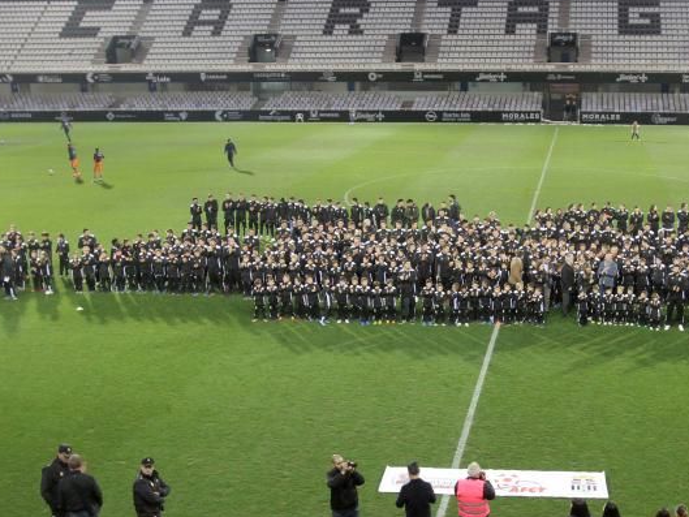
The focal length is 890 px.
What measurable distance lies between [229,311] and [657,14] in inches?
2367

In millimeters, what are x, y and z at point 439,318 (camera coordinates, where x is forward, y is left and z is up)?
(21566, -2316, -1457)

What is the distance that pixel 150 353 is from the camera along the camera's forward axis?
19953mm

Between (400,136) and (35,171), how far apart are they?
21.7 meters

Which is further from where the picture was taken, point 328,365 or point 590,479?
point 328,365

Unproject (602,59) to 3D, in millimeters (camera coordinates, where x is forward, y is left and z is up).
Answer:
(67629, -19907, 15444)

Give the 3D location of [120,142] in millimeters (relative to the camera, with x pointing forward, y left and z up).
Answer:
(57076, 13468, 7025)

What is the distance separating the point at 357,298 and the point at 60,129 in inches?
1928

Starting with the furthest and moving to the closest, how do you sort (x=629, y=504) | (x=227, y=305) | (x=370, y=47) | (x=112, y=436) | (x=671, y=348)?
(x=370, y=47) > (x=227, y=305) > (x=671, y=348) > (x=112, y=436) > (x=629, y=504)

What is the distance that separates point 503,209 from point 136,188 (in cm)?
1651

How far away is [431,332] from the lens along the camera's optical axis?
2059 centimetres

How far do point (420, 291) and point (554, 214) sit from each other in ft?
28.2

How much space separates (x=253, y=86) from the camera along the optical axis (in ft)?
243

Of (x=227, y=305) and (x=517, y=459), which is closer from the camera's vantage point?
(x=517, y=459)

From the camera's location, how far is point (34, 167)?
47.7 metres

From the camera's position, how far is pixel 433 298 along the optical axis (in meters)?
21.6

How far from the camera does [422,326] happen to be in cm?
2113

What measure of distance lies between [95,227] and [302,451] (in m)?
20.1

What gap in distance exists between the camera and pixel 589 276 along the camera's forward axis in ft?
68.3

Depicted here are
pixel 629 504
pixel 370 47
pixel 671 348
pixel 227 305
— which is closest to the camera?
pixel 629 504

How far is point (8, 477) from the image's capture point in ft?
47.9

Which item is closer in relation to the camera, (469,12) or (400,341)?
(400,341)

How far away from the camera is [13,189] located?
41264 mm
